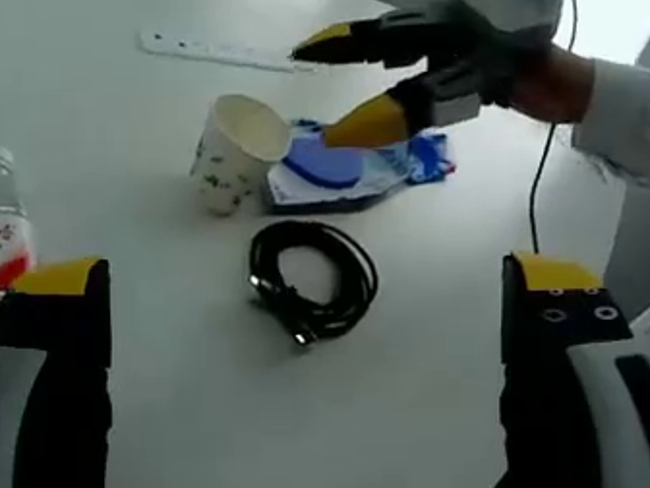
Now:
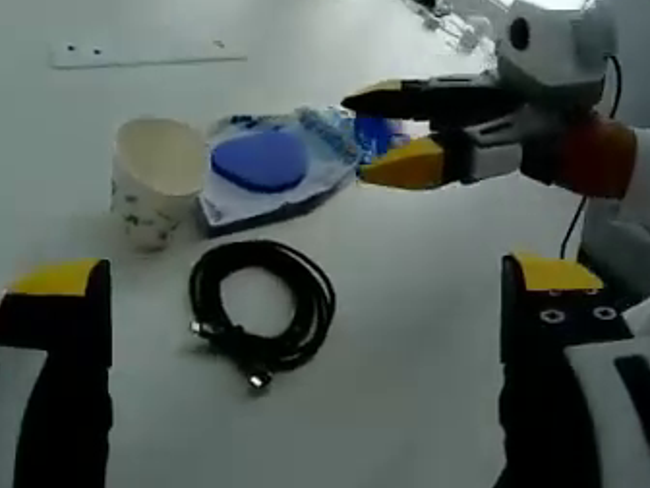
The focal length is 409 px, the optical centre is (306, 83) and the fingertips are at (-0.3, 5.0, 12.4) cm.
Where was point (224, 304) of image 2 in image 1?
[280, 268]
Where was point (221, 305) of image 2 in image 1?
[278, 268]
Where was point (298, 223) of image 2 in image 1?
[351, 217]
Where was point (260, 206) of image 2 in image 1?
[319, 195]
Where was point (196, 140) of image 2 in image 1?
[279, 122]
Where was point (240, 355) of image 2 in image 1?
[289, 315]
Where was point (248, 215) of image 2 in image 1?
[309, 201]
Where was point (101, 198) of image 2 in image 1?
[181, 163]
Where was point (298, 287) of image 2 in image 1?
[345, 268]
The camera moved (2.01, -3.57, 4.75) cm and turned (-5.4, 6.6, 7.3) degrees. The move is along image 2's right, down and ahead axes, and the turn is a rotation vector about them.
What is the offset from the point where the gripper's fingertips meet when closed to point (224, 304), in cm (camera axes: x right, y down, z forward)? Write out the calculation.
Same point in image 1: (280, 268)
Lens distortion: too large to triangulate
Estimated depth ~ 25.9 cm
Right of the camera ~ -5.9 cm
Down from the camera ~ 15.8 cm
Offset = (right, down, depth) - fingertips = (-5.9, 15.8, 25.9) - (-0.3, 5.0, 12.4) = (-5.6, 10.8, 13.5) cm
Between the fingers? no
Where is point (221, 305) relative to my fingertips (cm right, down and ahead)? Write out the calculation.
Same point in image 1: (278, 268)
Lens distortion: too large to triangulate
Estimated depth ~ 24.8 cm
Right of the camera ~ -5.9 cm
Down from the camera ~ 15.2 cm
Offset = (right, down, depth) - fingertips = (-5.9, 15.2, 24.8) - (-0.3, 5.0, 12.4) = (-5.6, 10.2, 12.4) cm
Between the fingers? no
